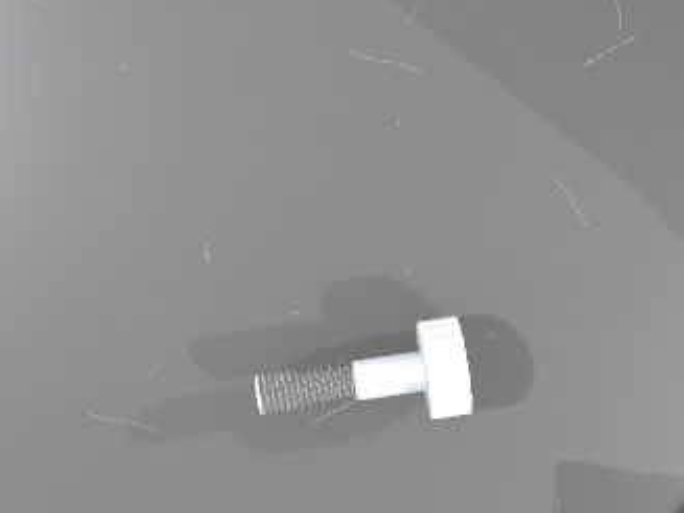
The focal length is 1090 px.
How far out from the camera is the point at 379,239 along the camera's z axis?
0.715 feet

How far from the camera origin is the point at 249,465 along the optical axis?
0.735 feet

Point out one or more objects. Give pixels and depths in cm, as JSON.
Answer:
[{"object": "tray", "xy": [210, 139], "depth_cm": 21.5}, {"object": "bolt", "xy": [385, 375], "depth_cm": 20.8}]

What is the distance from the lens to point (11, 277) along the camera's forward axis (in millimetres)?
218

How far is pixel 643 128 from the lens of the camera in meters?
0.216

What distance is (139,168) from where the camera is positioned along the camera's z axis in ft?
0.706

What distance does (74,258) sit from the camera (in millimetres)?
217
